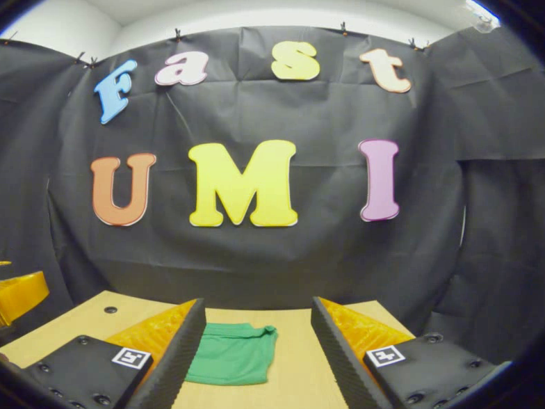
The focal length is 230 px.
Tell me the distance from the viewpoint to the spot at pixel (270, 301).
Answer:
I'd say 730 mm.
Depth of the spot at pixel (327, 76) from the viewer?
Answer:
About 768 mm from the camera.
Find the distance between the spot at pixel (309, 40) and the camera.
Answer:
It's 777 mm away.
